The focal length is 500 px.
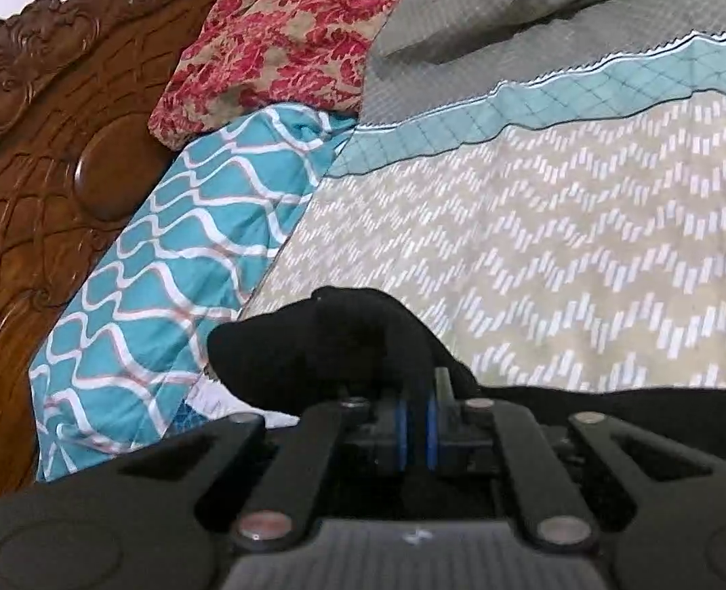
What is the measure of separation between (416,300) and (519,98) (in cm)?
22.6

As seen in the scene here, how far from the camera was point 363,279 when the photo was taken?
433 millimetres

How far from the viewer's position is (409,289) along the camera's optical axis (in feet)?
1.244

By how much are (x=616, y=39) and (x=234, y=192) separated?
484mm

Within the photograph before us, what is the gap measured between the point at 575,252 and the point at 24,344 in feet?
2.785

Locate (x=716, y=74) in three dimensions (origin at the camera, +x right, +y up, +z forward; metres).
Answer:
(0.244, 0.151, 0.263)

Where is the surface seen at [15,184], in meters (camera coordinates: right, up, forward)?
(-0.601, 0.174, 0.703)

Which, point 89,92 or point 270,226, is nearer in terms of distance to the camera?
point 270,226

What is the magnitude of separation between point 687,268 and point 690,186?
0.059 meters

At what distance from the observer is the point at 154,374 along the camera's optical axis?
1.731 ft

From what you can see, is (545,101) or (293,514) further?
(545,101)

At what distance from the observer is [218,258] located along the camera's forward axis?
1.944 ft

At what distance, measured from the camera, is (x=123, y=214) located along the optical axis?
31.09 inches

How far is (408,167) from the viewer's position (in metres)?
0.500

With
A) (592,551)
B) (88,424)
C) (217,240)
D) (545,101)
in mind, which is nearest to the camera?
(592,551)

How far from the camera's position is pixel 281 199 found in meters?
0.642

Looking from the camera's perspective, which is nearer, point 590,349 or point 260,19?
point 590,349

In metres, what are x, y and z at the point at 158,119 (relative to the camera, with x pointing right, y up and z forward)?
(-0.374, 0.306, 0.817)

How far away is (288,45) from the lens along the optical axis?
0.708 m

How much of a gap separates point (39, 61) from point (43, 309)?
0.430m

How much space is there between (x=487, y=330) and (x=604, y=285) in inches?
2.90

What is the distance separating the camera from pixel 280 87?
2.326ft

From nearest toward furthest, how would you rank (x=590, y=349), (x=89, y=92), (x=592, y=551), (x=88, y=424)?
(x=592, y=551) → (x=590, y=349) → (x=88, y=424) → (x=89, y=92)
